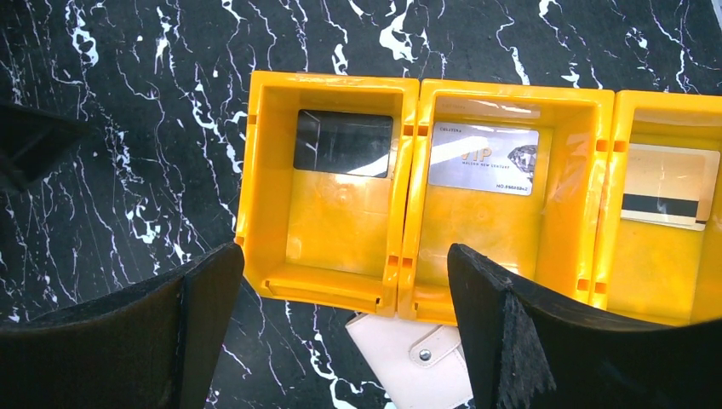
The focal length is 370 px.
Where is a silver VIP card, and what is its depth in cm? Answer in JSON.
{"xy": [482, 155], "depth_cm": 31.1}
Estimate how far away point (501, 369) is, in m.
0.094
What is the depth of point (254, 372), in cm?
35.7
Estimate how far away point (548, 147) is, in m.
0.302
